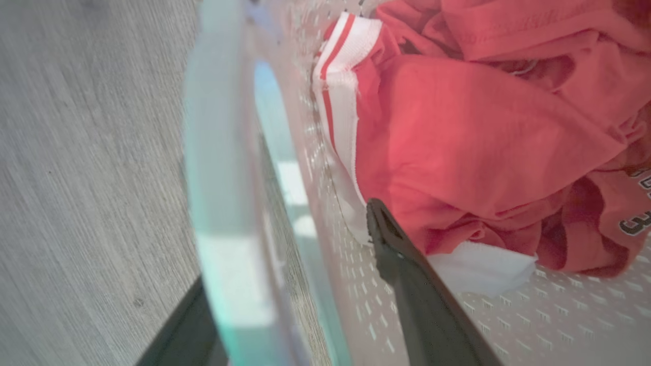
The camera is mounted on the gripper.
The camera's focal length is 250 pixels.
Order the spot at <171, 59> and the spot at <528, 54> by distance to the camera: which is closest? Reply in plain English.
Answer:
The spot at <528, 54>.
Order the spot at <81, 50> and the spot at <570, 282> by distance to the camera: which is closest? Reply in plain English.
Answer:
The spot at <570, 282>.
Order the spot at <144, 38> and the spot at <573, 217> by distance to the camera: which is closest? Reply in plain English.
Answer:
The spot at <573, 217>.
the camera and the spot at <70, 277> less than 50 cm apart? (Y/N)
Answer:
Y.
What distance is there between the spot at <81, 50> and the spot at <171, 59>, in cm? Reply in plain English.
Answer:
My estimate is 7.4 cm.
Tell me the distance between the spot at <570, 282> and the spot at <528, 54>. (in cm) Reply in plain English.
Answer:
Straight line: 14.2 cm.
